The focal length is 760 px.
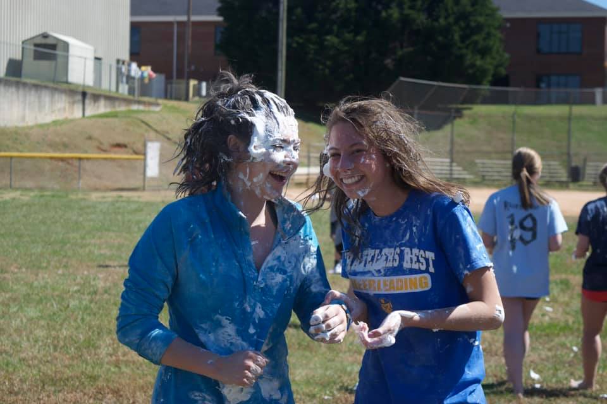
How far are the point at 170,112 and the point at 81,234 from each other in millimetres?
23811

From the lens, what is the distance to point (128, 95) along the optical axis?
38000 millimetres

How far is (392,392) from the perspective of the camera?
2.70 metres

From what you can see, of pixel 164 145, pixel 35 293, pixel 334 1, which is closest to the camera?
pixel 35 293

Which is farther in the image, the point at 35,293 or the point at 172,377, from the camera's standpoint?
the point at 35,293

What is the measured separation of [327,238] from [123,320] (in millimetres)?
11665

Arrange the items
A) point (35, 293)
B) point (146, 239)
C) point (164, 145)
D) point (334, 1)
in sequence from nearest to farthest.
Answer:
point (146, 239), point (35, 293), point (164, 145), point (334, 1)

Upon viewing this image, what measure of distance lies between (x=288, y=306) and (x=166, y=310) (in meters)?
5.24

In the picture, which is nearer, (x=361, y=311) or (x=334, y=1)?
(x=361, y=311)

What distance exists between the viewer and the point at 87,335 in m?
6.72

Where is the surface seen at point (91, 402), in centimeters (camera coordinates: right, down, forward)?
(-146, 138, 521)

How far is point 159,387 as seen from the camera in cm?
248

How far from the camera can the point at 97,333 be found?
680cm

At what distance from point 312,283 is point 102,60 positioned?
40519mm

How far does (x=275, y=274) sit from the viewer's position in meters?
2.49

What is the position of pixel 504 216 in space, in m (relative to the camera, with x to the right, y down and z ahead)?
(1.60, 0.12, 6.00)

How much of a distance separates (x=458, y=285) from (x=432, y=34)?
4106 cm

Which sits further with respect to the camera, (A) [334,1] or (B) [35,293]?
(A) [334,1]

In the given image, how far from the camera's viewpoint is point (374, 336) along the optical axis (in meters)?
2.37

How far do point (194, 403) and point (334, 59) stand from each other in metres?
40.5

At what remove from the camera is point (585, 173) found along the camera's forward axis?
105 ft

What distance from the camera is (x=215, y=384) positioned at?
2406 millimetres

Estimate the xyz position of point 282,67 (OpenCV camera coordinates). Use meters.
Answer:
(-0.60, -3.95, 22.20)
